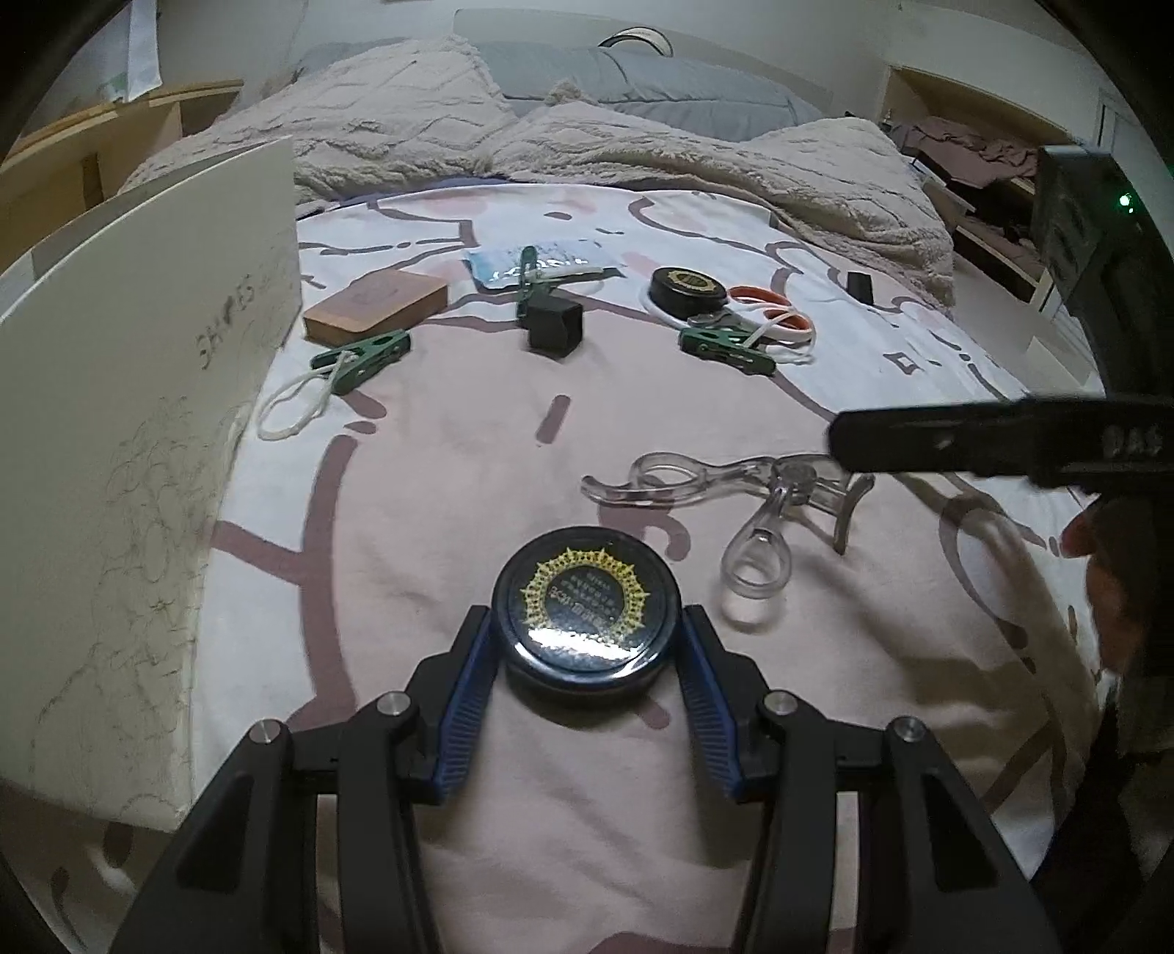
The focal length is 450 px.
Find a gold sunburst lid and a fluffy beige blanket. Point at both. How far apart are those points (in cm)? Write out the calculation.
Gold sunburst lid: at (585, 600), depth ~ 10.9 cm
Fluffy beige blanket: at (588, 155), depth ~ 41.7 cm
Gap in the image plane ~ 43.5 cm
Depth gap = 41.7 - 10.9 = 30.8 cm
Total distance = sqrt(gap in the image plane**2 + depth gap**2) = sqrt(43.5**2 + 30.8**2) = 53.3 cm
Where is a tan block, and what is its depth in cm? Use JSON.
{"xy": [376, 305], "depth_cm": 21.5}
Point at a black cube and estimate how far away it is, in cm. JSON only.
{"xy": [555, 323], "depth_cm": 20.1}
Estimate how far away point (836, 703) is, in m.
0.11
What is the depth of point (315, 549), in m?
0.13
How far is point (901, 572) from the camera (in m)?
0.14
